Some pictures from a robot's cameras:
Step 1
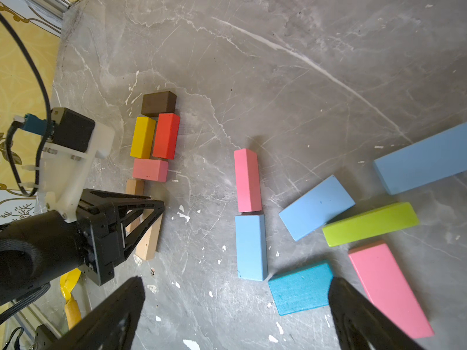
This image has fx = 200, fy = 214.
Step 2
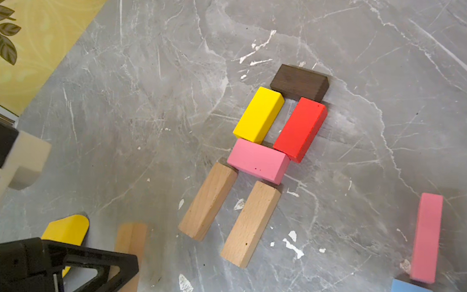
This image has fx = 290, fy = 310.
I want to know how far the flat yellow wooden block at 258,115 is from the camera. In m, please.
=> 0.315 meters
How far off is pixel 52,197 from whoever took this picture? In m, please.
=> 0.424 meters
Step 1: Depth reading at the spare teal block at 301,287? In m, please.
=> 0.176 meters
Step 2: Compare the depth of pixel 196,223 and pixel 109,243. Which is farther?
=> pixel 109,243
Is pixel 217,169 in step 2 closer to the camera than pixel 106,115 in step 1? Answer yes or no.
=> yes
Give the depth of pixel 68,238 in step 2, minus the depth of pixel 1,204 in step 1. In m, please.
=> -0.127 meters
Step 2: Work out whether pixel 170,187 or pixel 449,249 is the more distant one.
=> pixel 170,187
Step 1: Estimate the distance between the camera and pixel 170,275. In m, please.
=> 0.269 meters
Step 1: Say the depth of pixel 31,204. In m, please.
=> 0.530 meters
